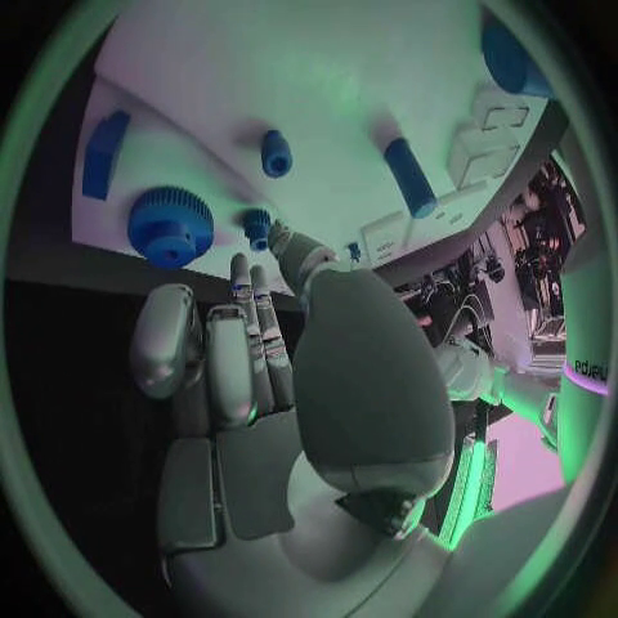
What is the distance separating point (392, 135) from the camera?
0.07 meters

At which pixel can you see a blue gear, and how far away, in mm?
(168,225), 81 mm

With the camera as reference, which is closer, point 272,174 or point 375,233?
point 272,174

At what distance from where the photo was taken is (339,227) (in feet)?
0.55

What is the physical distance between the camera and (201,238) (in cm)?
10.5

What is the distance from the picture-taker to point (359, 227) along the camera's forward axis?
17.7 cm

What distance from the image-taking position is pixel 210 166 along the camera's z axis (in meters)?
0.07

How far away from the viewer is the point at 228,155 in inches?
2.71

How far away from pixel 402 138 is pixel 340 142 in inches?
1.60

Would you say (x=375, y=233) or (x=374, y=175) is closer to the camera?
(x=374, y=175)

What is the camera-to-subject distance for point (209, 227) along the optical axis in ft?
0.33

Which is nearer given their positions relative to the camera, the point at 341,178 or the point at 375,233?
the point at 341,178

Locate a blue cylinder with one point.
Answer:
[410, 177]

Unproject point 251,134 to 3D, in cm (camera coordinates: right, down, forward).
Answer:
(-2.4, -6.3, 6.2)

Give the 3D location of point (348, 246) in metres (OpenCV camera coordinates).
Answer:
(0.059, -0.065, 0.220)

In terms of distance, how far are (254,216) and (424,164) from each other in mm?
134

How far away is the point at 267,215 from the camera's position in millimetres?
120

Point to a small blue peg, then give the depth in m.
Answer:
(258, 225), 0.116 m

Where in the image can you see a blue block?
(103, 152)

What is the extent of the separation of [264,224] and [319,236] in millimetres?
75

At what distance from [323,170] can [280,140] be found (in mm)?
40
